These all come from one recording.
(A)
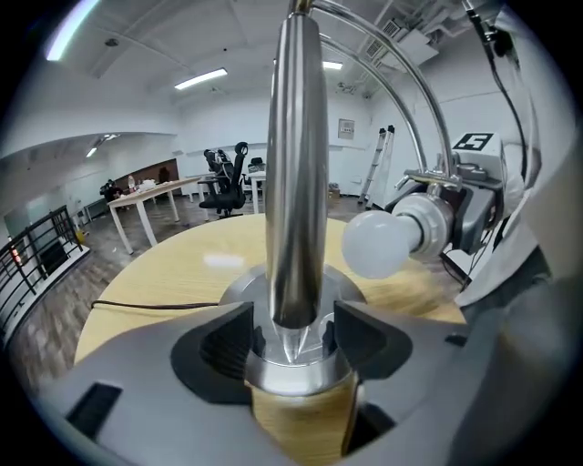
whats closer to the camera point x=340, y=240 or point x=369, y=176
Out of point x=340, y=240 and point x=369, y=176, closest to the camera is point x=340, y=240.
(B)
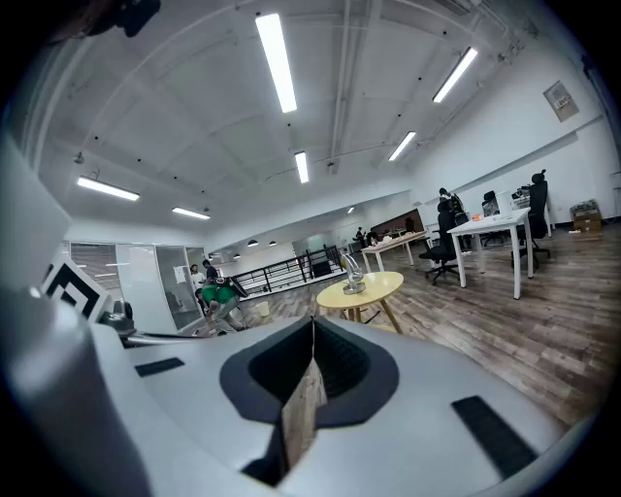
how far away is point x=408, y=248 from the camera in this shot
The distance from the camera to point x=408, y=248 is 3.09m.
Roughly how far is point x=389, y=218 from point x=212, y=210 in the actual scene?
A string stretched from point x=389, y=218 to point x=212, y=210 would measure 6.97m.
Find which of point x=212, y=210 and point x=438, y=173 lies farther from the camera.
Of the pair point x=212, y=210 and point x=438, y=173, the one farther out is point x=212, y=210.
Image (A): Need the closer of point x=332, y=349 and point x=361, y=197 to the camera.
Between point x=361, y=197 and point x=332, y=349, the nearer to the camera turns out to be point x=332, y=349.
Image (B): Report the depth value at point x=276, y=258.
By my estimate, point x=276, y=258 is 5.66m from the camera.
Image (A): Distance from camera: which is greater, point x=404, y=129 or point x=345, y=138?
As for point x=404, y=129 and point x=345, y=138, the farther away is point x=345, y=138.
